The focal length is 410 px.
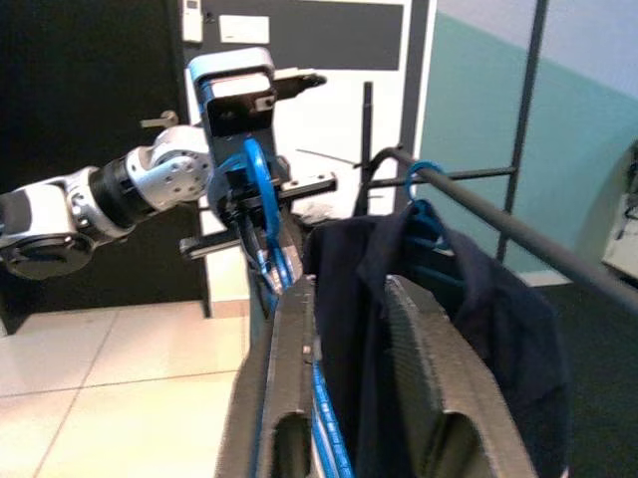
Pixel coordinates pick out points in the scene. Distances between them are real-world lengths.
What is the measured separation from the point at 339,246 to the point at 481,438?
491 mm

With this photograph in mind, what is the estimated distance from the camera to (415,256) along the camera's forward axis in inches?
20.26

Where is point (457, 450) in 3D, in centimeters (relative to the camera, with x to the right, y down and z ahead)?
(2.3, 3.6, 6.6)

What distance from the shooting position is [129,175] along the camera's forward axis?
0.332 meters

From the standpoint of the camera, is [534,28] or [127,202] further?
[534,28]

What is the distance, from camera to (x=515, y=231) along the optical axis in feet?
1.119

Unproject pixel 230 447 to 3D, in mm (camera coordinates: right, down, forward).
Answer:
(-13, 33, 62)

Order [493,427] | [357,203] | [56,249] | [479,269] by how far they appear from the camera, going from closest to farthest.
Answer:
1. [493,427]
2. [56,249]
3. [479,269]
4. [357,203]

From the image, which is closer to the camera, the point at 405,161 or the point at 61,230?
the point at 61,230

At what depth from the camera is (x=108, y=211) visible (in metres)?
0.338

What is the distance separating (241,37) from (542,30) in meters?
0.848

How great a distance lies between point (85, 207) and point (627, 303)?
408 mm

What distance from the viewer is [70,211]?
33.5cm

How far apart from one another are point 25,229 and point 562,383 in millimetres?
528

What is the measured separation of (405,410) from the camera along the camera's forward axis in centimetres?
7.9

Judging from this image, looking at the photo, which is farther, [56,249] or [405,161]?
[405,161]

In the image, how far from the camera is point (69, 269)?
349mm

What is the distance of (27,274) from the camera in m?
0.336

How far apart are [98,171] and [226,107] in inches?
6.67

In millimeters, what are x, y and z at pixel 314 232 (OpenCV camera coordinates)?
(-4, -1, 577)

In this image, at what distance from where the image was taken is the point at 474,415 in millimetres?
64

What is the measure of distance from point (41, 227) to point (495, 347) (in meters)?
0.468

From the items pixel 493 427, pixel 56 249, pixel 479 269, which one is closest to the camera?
pixel 493 427
